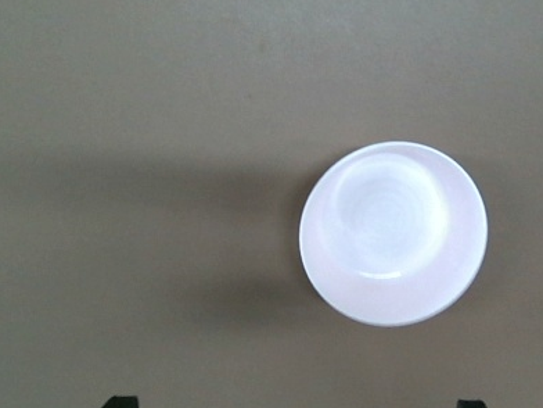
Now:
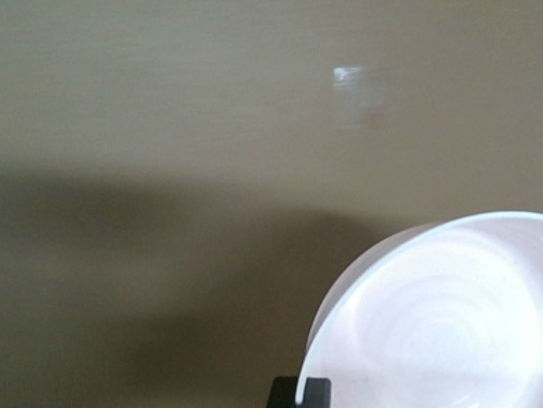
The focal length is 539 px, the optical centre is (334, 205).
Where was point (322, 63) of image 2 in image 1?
out of view
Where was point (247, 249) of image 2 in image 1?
[532, 72]
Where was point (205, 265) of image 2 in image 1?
[503, 83]
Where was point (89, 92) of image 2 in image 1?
out of view
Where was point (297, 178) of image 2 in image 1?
out of view
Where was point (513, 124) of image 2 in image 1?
out of view
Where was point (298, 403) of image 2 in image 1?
on the gripper
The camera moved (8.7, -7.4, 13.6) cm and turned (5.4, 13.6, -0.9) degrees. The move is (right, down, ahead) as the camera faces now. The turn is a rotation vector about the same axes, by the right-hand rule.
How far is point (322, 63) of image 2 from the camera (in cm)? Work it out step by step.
Same point in image 1: out of view, so can't triangulate
Depth: about 25.4 cm
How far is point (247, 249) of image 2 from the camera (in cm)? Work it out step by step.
Same point in image 1: (532, 72)
Lens distortion: small
Corrected for the turn = (532, 72) rotated by (-5.4, -13.6, 0.9) degrees = (395, 133)
Shift in x = 395 - 247 = 148 px
Pixels from centre = 395 - 334 = 61 px
Depth = (focal length * move right - pixels from centre * move ahead) / shift = (539 * 8.7 - 61 * 13.6) / 148 = (4689.3 - 829.6) / 148 = 3859.7 / 148 = 26.1 cm
